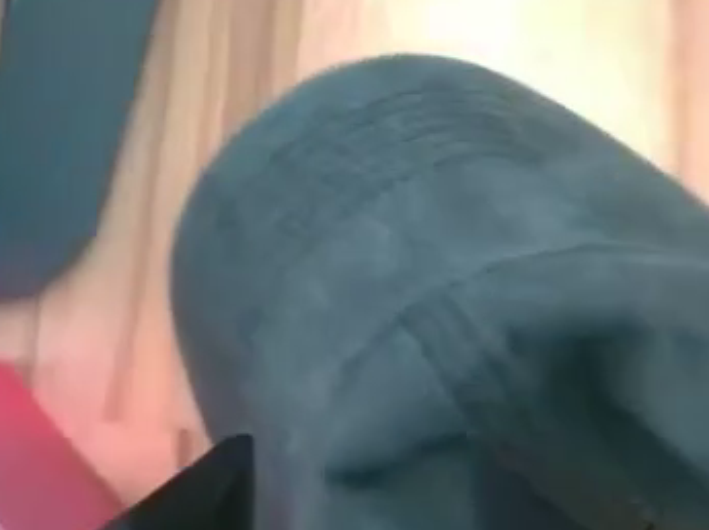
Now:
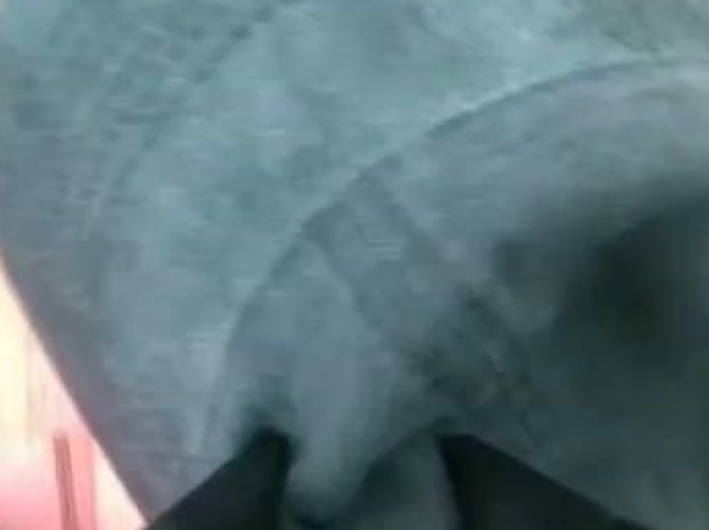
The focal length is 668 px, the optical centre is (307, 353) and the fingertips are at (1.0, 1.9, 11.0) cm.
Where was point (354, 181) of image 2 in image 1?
[433, 292]
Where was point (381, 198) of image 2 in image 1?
[449, 303]
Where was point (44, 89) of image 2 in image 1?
[238, 210]
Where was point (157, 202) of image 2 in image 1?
[302, 290]
